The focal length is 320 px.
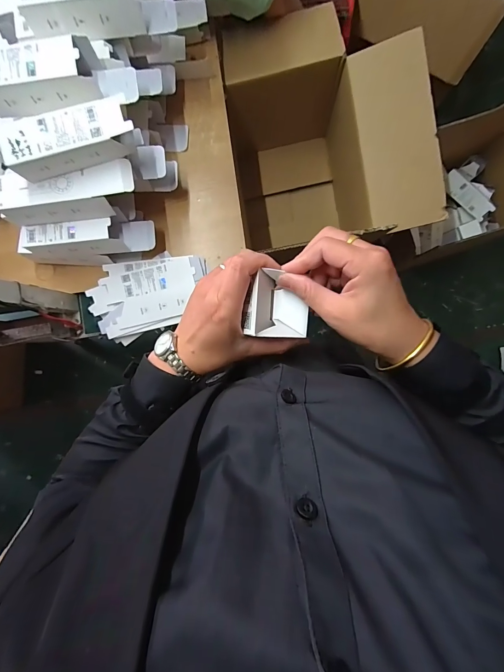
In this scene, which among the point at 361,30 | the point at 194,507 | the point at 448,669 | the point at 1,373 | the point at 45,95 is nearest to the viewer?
the point at 448,669

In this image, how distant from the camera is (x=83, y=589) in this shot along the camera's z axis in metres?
0.158

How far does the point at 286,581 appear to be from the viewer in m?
0.143

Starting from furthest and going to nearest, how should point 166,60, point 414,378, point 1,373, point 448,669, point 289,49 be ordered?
point 1,373 > point 289,49 > point 166,60 > point 414,378 > point 448,669

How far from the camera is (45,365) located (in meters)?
1.534

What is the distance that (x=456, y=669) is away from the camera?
4.66 inches

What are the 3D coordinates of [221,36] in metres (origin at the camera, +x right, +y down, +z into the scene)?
(-0.077, -0.756, 0.796)

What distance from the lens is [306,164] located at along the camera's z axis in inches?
43.73

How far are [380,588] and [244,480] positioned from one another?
0.085 m

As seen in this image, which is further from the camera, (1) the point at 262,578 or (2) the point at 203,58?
(2) the point at 203,58

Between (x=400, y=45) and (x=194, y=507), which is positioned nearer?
(x=194, y=507)

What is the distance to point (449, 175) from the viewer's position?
115.8 centimetres

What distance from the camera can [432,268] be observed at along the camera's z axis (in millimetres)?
1408

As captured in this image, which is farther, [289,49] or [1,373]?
[1,373]

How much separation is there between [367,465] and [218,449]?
0.300 feet

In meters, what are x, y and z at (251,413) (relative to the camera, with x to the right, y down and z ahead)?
(0.000, 0.053, 0.219)

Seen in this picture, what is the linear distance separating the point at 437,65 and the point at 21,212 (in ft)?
4.524

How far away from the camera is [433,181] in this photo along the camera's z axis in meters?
0.720

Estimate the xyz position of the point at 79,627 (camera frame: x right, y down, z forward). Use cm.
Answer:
(-7.8, 13.3, 14.6)

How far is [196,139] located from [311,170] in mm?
516

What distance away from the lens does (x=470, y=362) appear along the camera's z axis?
283 mm

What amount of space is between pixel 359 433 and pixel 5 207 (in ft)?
2.232

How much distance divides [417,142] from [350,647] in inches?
35.28
